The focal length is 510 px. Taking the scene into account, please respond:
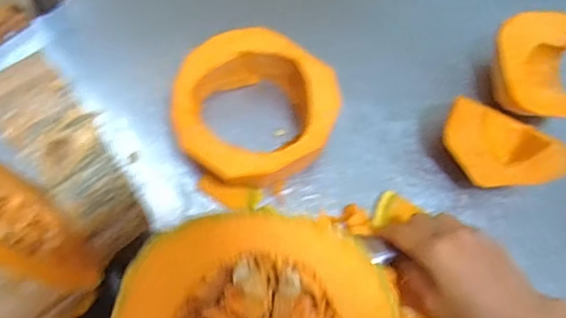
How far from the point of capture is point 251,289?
0.280 meters

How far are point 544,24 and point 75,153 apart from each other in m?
0.463

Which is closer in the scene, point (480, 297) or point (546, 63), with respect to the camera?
point (480, 297)

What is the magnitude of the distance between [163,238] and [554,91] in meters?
0.438

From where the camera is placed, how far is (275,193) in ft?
1.664

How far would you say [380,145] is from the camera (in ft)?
1.767

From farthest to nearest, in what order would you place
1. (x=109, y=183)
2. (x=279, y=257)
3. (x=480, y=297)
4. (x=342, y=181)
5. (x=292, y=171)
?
(x=342, y=181) → (x=292, y=171) → (x=480, y=297) → (x=109, y=183) → (x=279, y=257)

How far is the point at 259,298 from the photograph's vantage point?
0.920ft

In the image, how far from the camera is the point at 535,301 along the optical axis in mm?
377

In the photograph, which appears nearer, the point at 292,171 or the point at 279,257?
the point at 279,257

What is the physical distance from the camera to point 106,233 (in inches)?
14.17

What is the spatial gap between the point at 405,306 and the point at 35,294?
301mm

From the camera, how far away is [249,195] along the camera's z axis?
1.633ft

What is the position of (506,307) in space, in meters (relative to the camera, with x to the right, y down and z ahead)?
(0.157, 0.104, 0.374)

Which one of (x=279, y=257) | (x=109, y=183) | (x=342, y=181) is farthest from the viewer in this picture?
(x=342, y=181)

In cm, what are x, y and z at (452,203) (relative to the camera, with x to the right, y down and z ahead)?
(16.6, 4.3, 51.8)

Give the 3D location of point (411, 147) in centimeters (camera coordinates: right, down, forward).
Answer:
(13.2, -1.2, 53.9)

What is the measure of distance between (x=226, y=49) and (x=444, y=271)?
27.9 centimetres

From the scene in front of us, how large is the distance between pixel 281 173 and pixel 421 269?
0.143 meters

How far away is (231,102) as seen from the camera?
21.80 inches

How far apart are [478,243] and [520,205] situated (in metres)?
0.138

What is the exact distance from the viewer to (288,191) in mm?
513

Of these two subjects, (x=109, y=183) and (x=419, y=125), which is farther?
(x=419, y=125)
